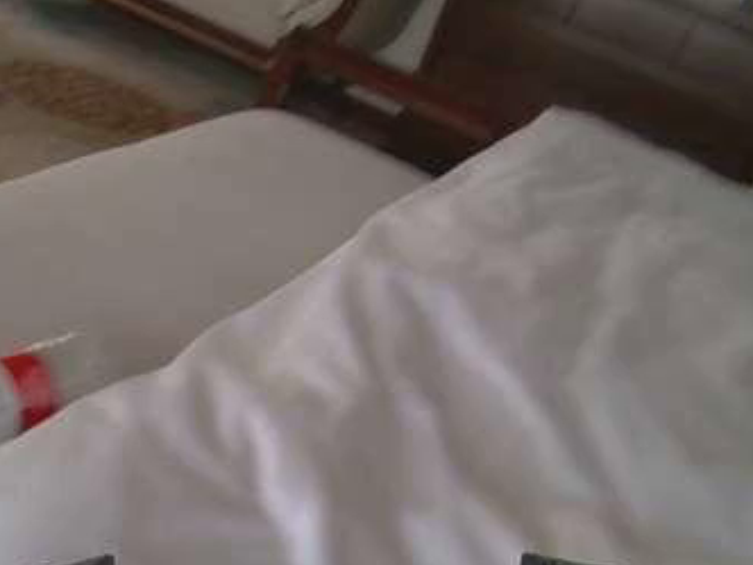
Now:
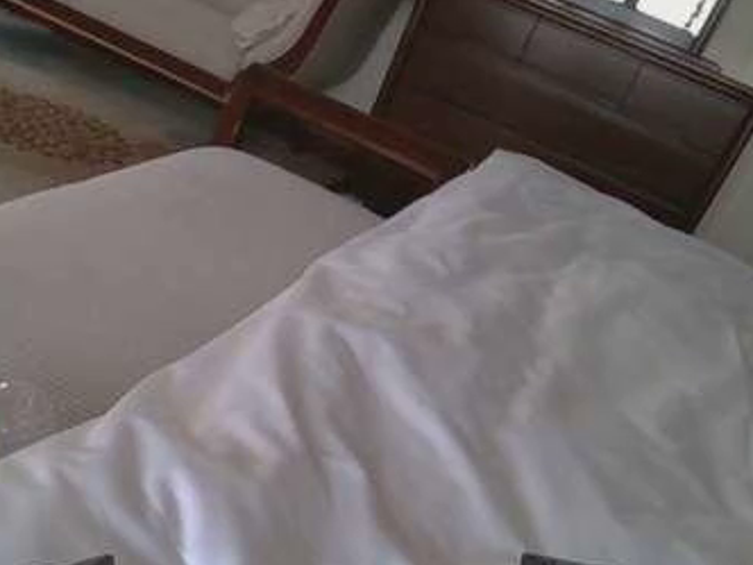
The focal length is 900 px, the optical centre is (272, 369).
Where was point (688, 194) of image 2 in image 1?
[743, 154]
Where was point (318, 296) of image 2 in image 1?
[378, 248]
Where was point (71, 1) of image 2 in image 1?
out of view
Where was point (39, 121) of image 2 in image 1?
[82, 91]
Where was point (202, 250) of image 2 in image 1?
[253, 211]
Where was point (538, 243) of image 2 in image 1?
[596, 199]
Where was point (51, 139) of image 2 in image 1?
[93, 109]
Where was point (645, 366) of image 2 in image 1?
[712, 318]
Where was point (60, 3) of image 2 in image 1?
out of view
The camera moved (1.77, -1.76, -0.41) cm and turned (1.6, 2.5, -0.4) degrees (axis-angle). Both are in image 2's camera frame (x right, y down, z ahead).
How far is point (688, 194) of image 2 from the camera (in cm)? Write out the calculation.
In image 1: (743, 154)
Lens distortion: small
Corrected for the turn = (743, 154) rotated by (-1.6, -2.5, 0.4) degrees = (693, 188)
Parallax in y = 188 - 194 = -6 px, too small to triangulate
Depth ≈ 285.6 cm
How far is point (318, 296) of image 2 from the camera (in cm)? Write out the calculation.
In image 1: (378, 248)
Lens distortion: small
Corrected for the turn = (378, 248) rotated by (-1.6, -2.5, 0.4) degrees = (339, 275)
Parallax in x = 339 - 318 = 21 px
Pixels from centre = 339 - 272 = 67 px
Depth = (focal length × move right - pixels from centre × move ahead) / parallax = (900 × 1.77 - 67 × (-0.41)) / 21 = (1593 - (-27.47)) / 21 = 1620.47 / 21 = 77.2 cm
